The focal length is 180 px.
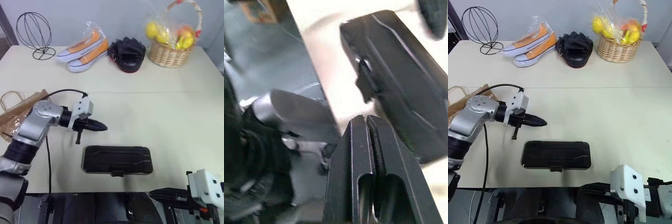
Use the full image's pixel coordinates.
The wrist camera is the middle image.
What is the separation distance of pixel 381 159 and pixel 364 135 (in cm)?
1.2

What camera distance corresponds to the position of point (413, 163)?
6.3cm

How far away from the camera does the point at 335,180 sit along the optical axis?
59mm

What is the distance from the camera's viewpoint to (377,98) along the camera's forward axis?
16.2cm

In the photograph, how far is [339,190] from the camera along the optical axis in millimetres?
57

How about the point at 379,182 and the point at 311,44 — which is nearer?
the point at 379,182

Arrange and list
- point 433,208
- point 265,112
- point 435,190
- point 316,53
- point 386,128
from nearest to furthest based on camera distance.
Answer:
point 433,208 < point 386,128 < point 435,190 < point 316,53 < point 265,112

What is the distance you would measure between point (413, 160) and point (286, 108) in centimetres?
36.2

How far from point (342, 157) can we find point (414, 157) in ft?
0.084

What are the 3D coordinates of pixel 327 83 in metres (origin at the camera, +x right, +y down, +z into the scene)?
(-0.010, -0.034, 0.224)

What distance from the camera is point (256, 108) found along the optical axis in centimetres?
36.7

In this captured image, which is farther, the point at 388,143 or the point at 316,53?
the point at 316,53

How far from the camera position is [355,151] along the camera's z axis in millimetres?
66

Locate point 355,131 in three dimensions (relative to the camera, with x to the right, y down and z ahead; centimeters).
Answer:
(0.8, 0.8, 7.5)

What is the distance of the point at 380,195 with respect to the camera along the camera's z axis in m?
0.063

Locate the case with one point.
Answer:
(412, 93)

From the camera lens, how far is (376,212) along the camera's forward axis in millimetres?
66
